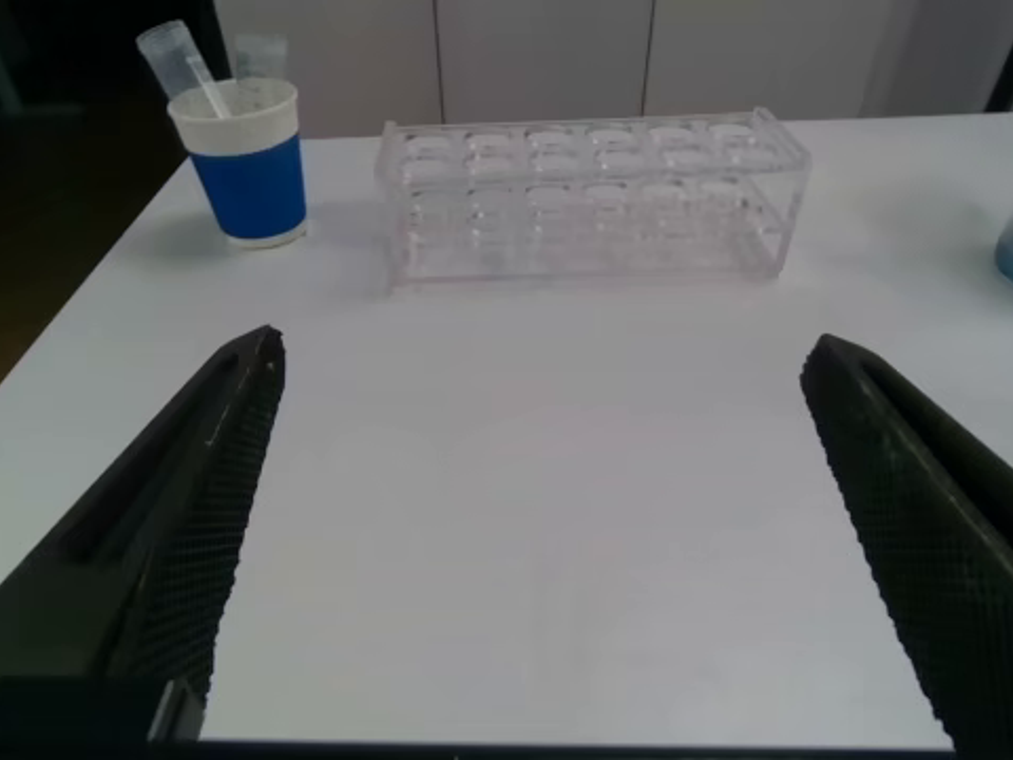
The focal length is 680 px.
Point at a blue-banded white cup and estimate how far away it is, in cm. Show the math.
Position in the image: (241, 146)
Edge pixels: (231, 80), (244, 245)
Apparent size = √((244 - 231)² + (245 - 80)²) = 166 px
Actual size ≈ 10.4 cm
Depth = focal length · actual size / apparent size = 680 · 10.4 / 166 = 42.6 cm
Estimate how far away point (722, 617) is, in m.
0.246
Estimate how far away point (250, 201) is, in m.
0.431
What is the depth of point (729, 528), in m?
0.274
